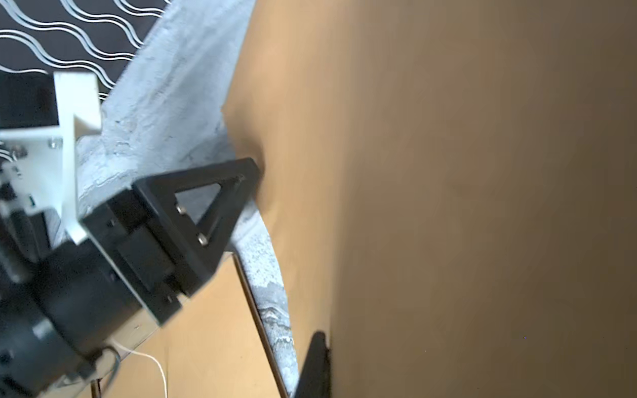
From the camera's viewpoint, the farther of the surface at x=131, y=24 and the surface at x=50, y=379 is the surface at x=131, y=24.
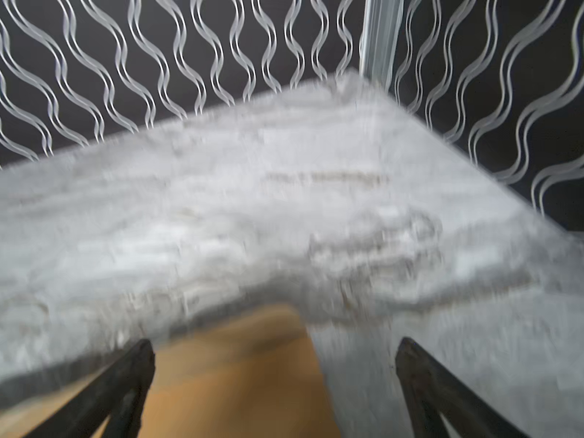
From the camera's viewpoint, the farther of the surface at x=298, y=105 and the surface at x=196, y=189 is the surface at x=298, y=105.
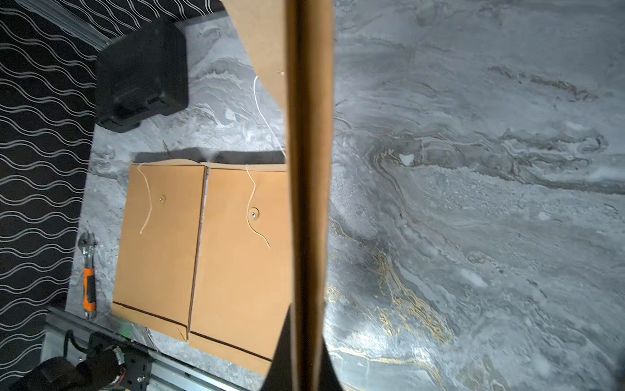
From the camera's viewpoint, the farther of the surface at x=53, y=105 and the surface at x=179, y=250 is the surface at x=53, y=105.
